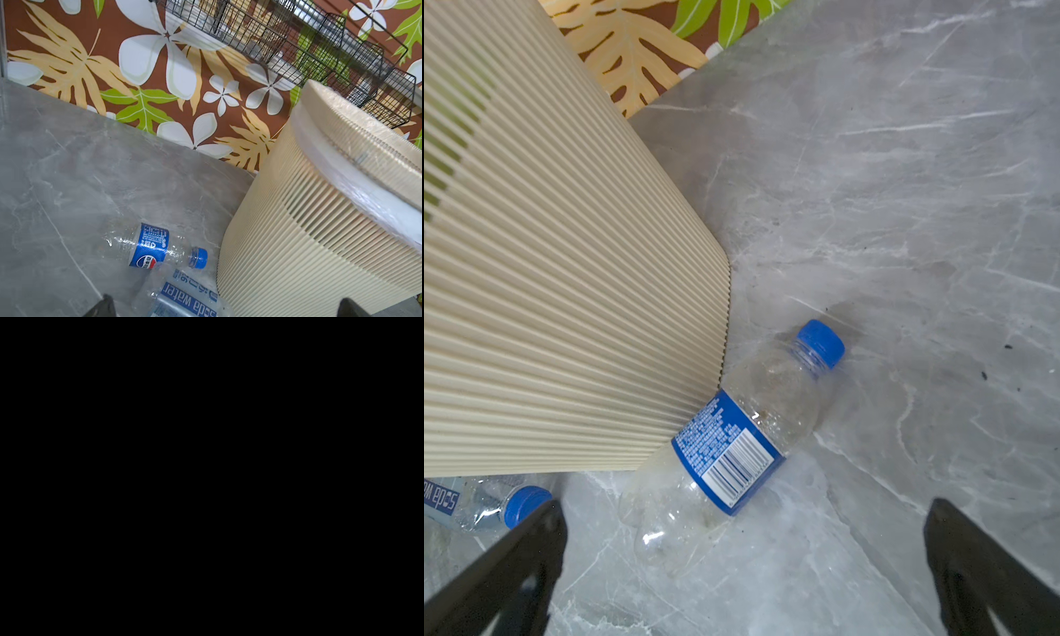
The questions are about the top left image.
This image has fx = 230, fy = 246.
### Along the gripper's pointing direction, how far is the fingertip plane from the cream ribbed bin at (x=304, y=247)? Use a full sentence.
The cream ribbed bin at (x=304, y=247) lies ahead of the gripper tips, along the gripper axis, by 12.6 centimeters.

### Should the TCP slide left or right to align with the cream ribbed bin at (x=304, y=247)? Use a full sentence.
To center on the cream ribbed bin at (x=304, y=247), the arm must translate right.

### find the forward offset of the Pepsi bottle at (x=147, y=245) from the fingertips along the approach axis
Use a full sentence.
Only counting the approach direction, the Pepsi bottle at (x=147, y=245) is forward of the fingertip plane by 18.1 centimeters.

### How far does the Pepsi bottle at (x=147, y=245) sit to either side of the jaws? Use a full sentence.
The side-to-side move that centers the gripper on the Pepsi bottle at (x=147, y=245) is 10.1 centimeters to the left.

